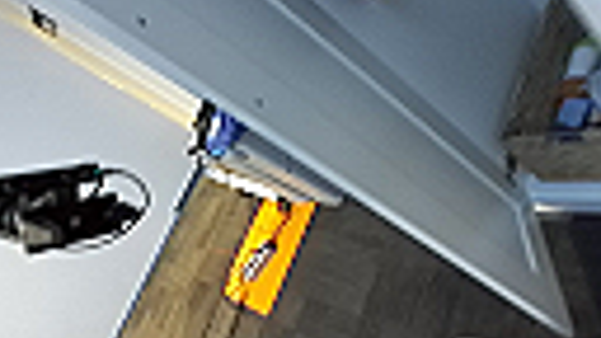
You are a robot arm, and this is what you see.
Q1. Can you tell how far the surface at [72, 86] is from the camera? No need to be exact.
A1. Approximately 220 cm.

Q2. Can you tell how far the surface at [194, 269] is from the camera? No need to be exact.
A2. Approximately 282 cm.

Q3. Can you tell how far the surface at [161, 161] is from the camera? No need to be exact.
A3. Approximately 236 cm.

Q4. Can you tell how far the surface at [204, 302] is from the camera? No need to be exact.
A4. Approximately 247 cm.

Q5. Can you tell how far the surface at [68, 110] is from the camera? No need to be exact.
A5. Approximately 217 cm.

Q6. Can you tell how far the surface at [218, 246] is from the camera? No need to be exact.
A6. Approximately 273 cm.

